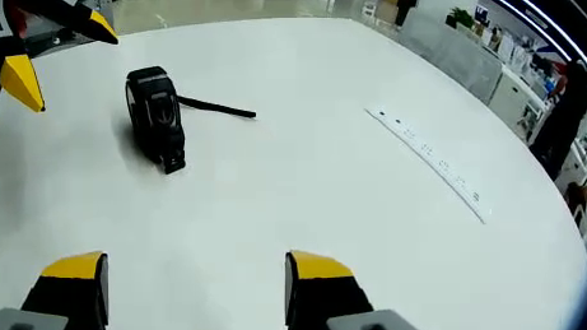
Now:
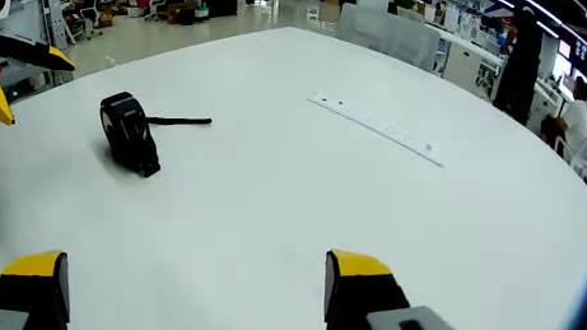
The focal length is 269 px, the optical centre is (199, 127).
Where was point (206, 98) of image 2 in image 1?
[253, 85]
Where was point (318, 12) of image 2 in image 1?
[375, 8]
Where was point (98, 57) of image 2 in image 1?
[148, 15]
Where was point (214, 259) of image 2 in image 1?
[224, 294]
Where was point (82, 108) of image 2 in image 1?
[110, 74]
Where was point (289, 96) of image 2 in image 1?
[344, 101]
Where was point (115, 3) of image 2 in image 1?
out of view
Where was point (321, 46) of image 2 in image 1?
[381, 48]
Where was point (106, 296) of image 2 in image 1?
hidden
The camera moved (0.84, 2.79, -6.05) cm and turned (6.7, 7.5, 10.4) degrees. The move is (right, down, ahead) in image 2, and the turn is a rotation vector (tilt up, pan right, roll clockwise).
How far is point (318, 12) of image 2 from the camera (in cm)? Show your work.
Same point in image 1: (375, 8)
Lens distortion: too large to triangulate
Depth by eye ≈ 422.9 cm
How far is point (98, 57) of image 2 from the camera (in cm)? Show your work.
Same point in image 1: (148, 15)
Lens distortion: too large to triangulate
Depth by eye ≈ 321.1 cm
